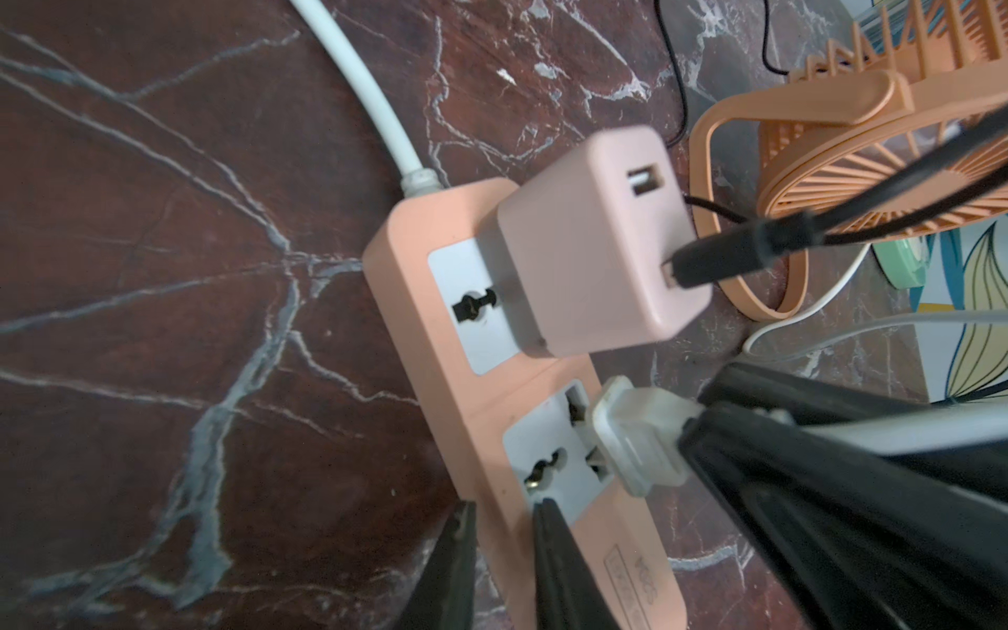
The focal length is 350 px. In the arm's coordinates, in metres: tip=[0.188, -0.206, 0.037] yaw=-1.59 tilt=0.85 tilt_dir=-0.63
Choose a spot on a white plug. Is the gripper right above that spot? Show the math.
White plug: pixel (639, 436)
Spot straight below the gripper: (502, 513)
Gap right in the picture ≈ 0.022 m
Gap up in the picture ≈ 0.019 m
Picture right, in the arm's axes = (cos(yaw), sin(yaw)) = (cos(-1.59), sin(-1.59)) = (-0.019, -1.000)
Picture up, in the arm's axes = (-sin(yaw), cos(yaw)) = (1.000, -0.019)
Move = gap right × picture right + gap up × picture up = 0.022 × (-0.019, -1.000) + 0.019 × (1.000, -0.019) = (0.019, -0.022) m
Target = tip + move = (0.188, -0.206) + (0.019, -0.022) = (0.207, -0.228) m
Length of the move = √(0.019² + (-0.022)²) = 0.029 m
Lined up (within 0.02 m)? 0.029 ≥ 0.02, so no
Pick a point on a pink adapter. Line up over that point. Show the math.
Pink adapter: pixel (595, 246)
Spot straight below the gripper: (502, 513)
Gap right in the picture ≈ -0.005 m (measured in the arm's xy plane; from this camera angle, the point appears right of the landing spot)
Gap up in the picture ≈ 0.057 m
Picture right, in the arm's axes = (cos(yaw), sin(yaw)) = (cos(-1.59), sin(-1.59)) = (-0.019, -1.000)
Picture up, in the arm's axes = (-sin(yaw), cos(yaw)) = (1.000, -0.019)
Move = gap right × picture right + gap up × picture up = -0.005 × (-0.019, -1.000) + 0.057 × (1.000, -0.019) = (0.057, 0.004) m
Target = tip + move = (0.188, -0.206) + (0.057, 0.004) = (0.245, -0.202) m
Length of the move = √(0.057² + 0.004²) = 0.057 m
Lined up already (within 0.02 m)? 0.057 ≥ 0.02, so no
